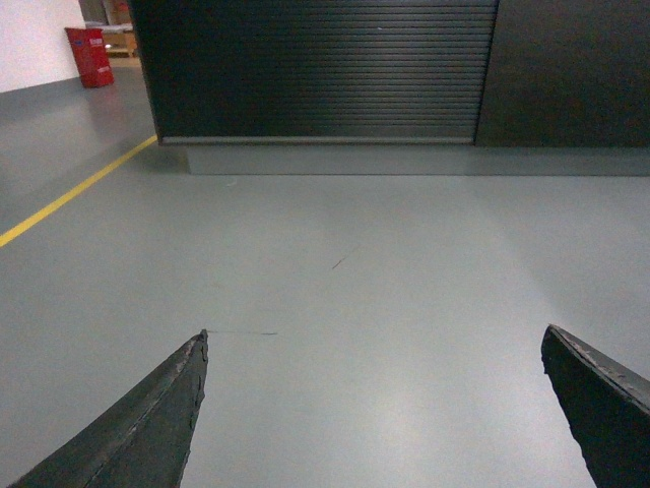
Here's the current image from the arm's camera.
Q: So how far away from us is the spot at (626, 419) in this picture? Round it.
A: roughly 7 cm
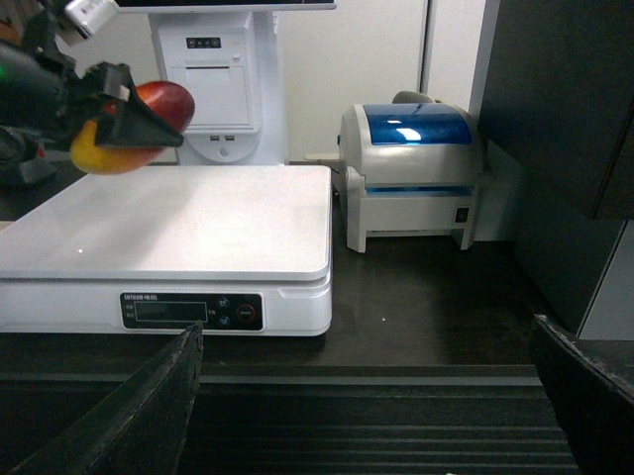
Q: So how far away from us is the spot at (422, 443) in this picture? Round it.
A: roughly 41 cm
